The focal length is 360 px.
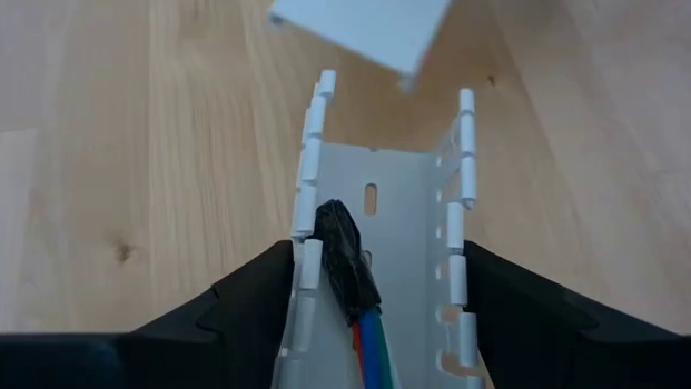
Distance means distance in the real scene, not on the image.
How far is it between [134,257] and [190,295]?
2.4 cm

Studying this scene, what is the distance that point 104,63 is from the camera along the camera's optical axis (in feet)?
0.48

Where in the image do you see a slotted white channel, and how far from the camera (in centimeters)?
(384, 219), 12.8 centimeters

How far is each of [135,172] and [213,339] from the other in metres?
0.10

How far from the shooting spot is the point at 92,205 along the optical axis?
0.13 m

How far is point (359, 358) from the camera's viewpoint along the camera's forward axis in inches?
4.25

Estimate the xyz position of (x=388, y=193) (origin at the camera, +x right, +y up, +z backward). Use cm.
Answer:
(1.6, 0.0, -13.2)

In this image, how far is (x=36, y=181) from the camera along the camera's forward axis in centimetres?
12.8

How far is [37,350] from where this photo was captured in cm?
3.5

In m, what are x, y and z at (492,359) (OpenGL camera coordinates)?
(0.035, -0.040, -0.086)

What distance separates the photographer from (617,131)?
15.9 cm

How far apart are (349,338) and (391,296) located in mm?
20

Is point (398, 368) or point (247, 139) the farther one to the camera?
point (247, 139)

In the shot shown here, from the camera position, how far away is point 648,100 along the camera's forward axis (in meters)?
0.17

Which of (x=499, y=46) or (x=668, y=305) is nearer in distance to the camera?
(x=668, y=305)

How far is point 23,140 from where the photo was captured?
0.13 metres

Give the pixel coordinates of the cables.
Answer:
[361,315]

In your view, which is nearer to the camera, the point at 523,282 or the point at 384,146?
the point at 523,282
